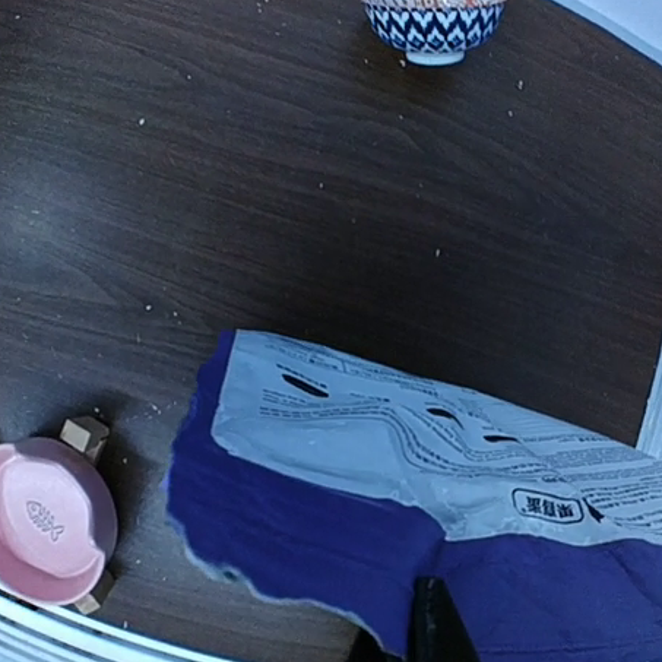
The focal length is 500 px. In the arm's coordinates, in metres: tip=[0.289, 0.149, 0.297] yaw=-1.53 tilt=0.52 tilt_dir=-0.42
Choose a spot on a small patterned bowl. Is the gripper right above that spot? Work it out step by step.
Small patterned bowl: at (433, 21)
Where the gripper would land: (318, 421)
Offset right in the image ≈ 0.073 m
Offset up in the image ≈ 0.286 m
Image right, in the arm's axes = (cos(yaw), sin(yaw)) = (cos(-1.53), sin(-1.53)) = (0.041, -0.999)
Image up, in the arm's axes = (-sin(yaw), cos(yaw)) = (0.999, 0.041)
Move = offset right * image right + offset up * image up = 0.073 * (0.041, -0.999) + 0.286 * (0.999, 0.041) = (0.289, -0.061) m
Target = tip + move = (0.289, 0.149) + (0.289, -0.061) = (0.578, 0.088) m
Length of the move = sqrt(0.289^2 + (-0.061)^2) = 0.295 m
Lined up (within 0.02 m)? 0.295 >= 0.02, so no
